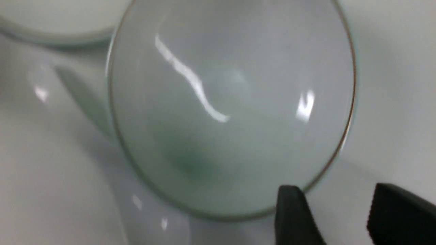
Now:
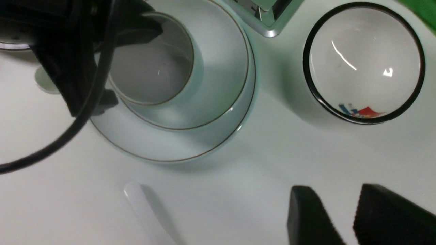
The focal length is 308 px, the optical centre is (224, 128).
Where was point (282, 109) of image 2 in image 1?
out of view
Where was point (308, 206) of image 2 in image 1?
on the gripper
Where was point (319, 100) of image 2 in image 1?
out of view
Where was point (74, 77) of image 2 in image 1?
moved
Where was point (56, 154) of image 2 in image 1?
out of view
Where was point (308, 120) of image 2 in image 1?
out of view
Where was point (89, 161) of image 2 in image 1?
out of view
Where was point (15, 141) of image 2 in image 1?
out of view
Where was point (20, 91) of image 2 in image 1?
out of view
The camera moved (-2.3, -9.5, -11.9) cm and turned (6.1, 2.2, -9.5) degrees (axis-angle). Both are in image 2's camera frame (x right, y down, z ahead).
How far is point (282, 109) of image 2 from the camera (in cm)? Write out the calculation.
In image 1: out of view, so can't triangulate
Depth: about 32.7 cm
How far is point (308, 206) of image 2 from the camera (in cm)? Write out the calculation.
In image 1: it moves with the camera, so can't triangulate
Depth: about 9.1 cm
